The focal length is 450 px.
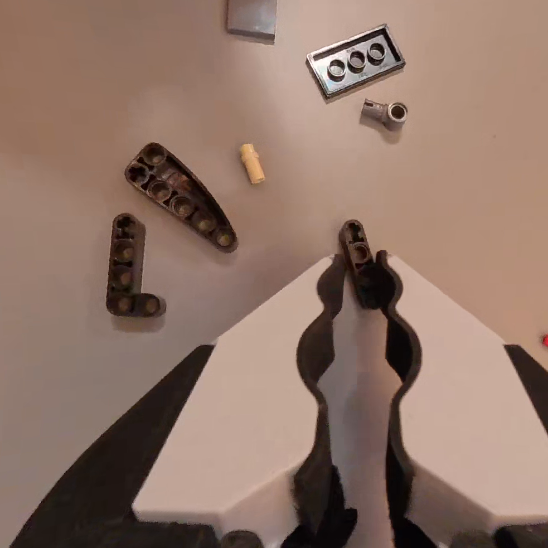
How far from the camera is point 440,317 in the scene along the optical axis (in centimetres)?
9.7

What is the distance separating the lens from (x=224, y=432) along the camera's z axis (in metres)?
0.076

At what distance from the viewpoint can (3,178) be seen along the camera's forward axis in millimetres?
160

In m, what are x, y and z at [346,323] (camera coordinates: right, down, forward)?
(0.026, 0.018, 0.153)

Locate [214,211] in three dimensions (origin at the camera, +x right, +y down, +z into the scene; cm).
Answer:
(-1.7, -1.9, 15.1)

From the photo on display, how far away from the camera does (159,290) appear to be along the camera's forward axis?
0.509ft

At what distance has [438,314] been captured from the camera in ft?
0.321

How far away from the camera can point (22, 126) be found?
0.161 meters

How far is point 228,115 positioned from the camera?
16.1 cm

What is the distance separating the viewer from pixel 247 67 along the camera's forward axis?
16.3 cm

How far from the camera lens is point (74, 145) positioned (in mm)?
161
